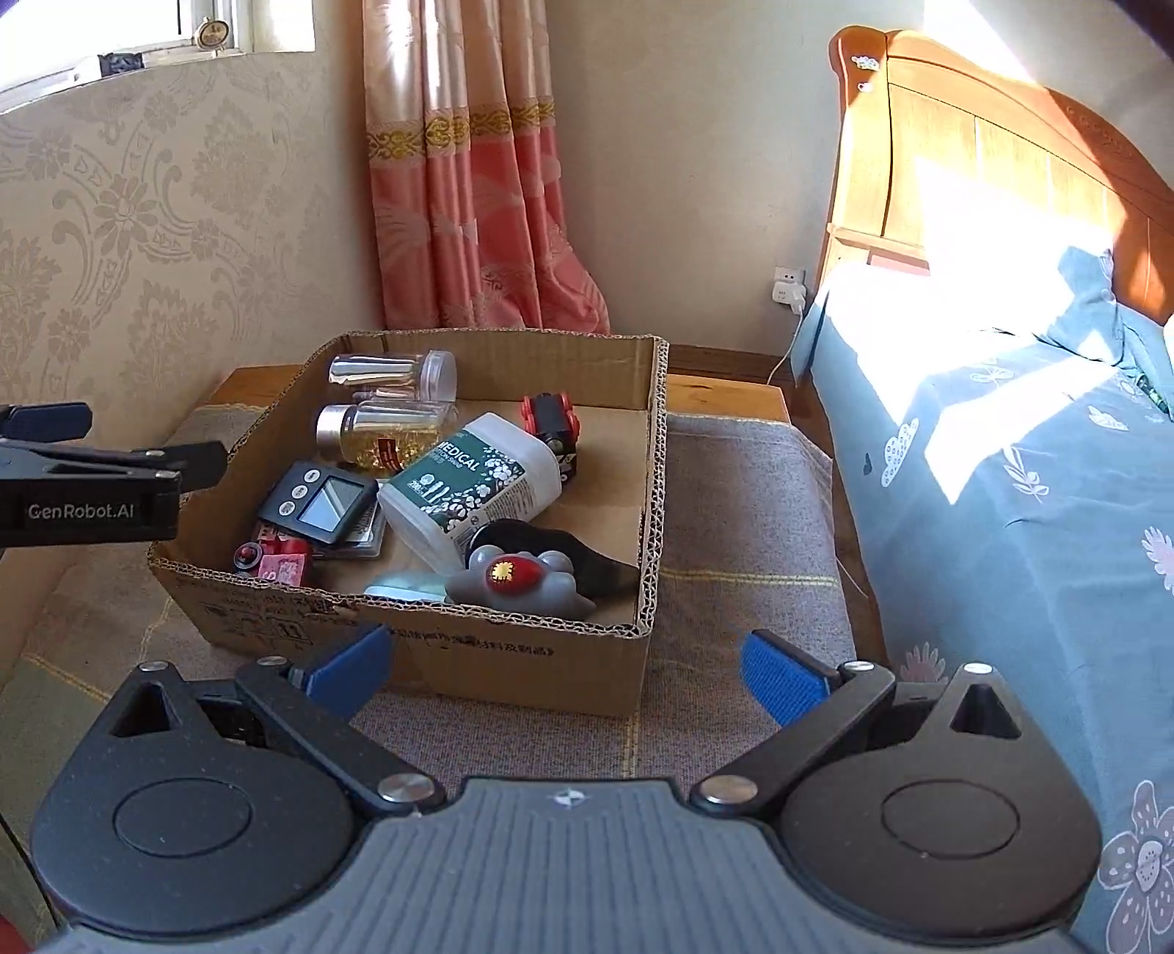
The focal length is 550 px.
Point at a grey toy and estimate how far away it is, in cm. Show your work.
Pixel: (503, 581)
Edge pixels: (518, 612), (525, 552)
Size in pixels = √((525 − 518)² + (612 − 552)²) = 60 px
True size ≈ 2.4 cm
Depth = focal length × true size ÷ size in pixels = 550 × 2.4 ÷ 60 = 22.0 cm
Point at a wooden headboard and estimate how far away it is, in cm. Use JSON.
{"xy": [915, 100], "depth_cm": 80.8}
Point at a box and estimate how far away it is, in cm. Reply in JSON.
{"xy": [454, 650], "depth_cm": 21.4}
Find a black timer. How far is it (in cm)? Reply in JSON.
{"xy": [315, 501], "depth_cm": 30.3}
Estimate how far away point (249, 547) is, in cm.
27.0
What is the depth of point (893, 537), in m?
0.752
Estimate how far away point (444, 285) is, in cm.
86.3
